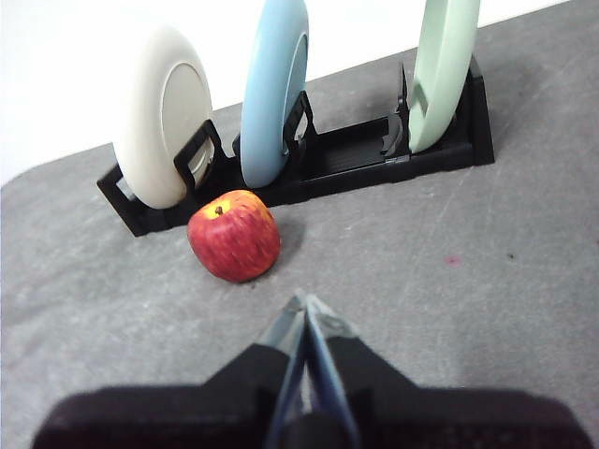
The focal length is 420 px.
- Would pushing the apple toward the gripper mean moving it leftward in the camera's view?
- no
- Seen through the front of a slide of this image, which side holds the yellow plate at (168,116), right or left?
- left
- If a wipe transition reveals the image starting from the left edge, is the gripper revealed after or before the apple?
- after
